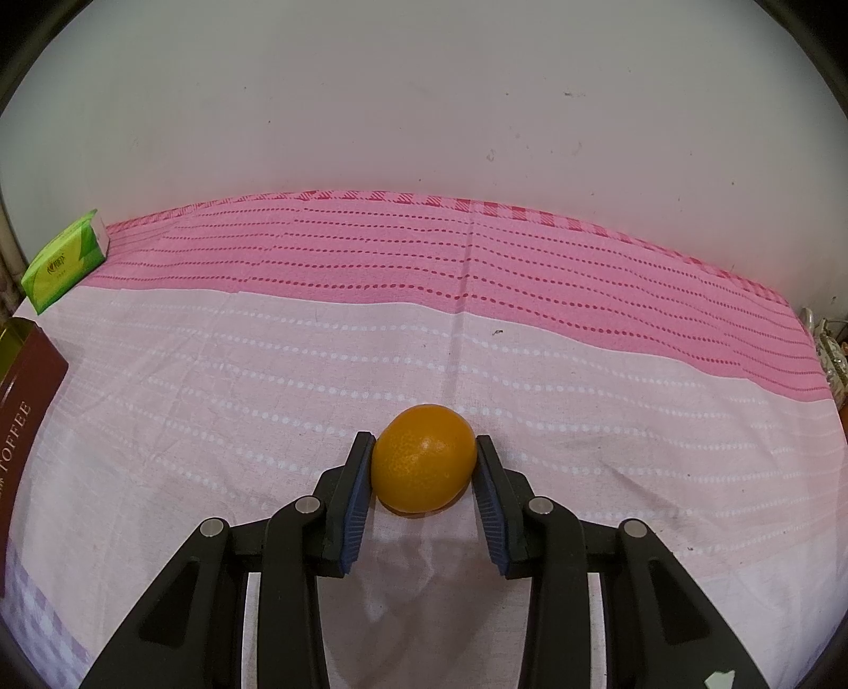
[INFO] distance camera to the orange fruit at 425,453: 0.097 m.
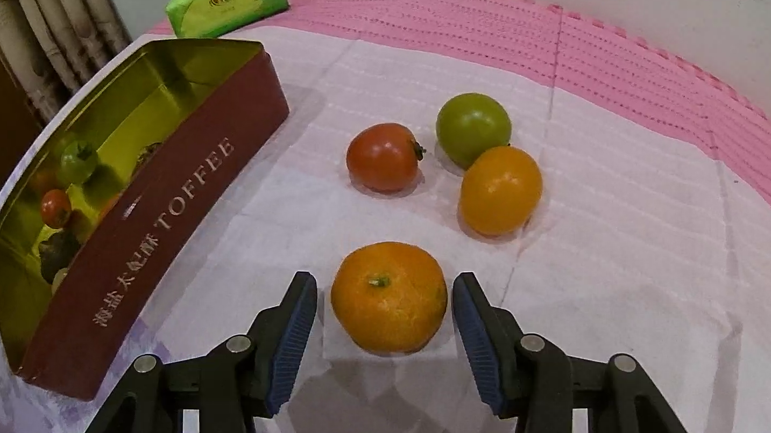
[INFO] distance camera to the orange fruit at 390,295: 0.099 m.
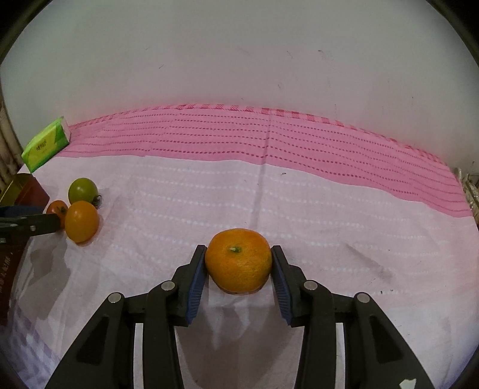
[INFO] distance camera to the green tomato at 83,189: 0.134 m.
